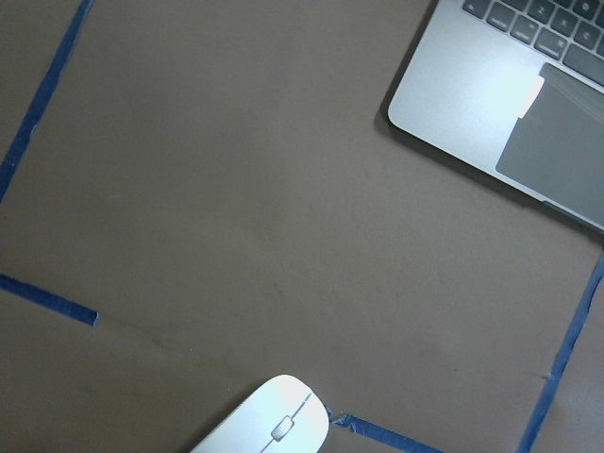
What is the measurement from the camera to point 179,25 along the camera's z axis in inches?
11.33

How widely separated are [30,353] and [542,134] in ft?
1.220

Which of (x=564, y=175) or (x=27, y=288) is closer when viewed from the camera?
(x=27, y=288)

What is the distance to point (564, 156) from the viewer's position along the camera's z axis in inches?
12.13

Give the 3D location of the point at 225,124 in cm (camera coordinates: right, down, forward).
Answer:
(-5.1, -7.0, 29.1)

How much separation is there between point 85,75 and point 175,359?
7.58 inches

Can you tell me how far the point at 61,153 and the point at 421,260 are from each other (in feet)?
0.812

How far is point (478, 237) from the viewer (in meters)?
0.307

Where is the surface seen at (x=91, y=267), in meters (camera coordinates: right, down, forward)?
(-0.136, 0.025, 0.283)

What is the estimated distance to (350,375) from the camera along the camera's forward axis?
11.76 inches

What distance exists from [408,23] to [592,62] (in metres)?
0.135

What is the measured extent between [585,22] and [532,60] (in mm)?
49

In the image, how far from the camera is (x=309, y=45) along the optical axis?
296 millimetres

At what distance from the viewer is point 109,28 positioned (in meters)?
0.284

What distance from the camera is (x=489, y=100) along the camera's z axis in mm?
303

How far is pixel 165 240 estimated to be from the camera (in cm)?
28.7

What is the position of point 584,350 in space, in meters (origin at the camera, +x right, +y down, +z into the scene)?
(0.202, 0.087, 0.313)

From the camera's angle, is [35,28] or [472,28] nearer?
[35,28]

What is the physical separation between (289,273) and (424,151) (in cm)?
12.5

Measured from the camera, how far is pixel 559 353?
1.023 feet

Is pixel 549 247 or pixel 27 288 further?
pixel 549 247
